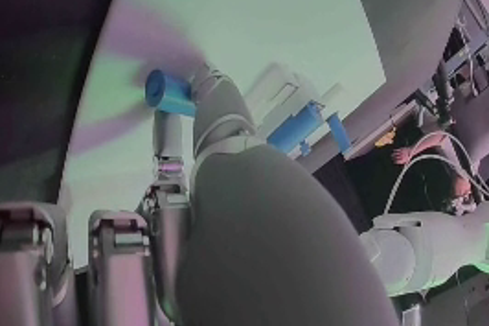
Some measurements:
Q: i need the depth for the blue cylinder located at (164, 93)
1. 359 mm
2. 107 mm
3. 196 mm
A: 2.
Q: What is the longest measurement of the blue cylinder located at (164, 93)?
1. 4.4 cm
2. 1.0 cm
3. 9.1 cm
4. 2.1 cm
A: 4.
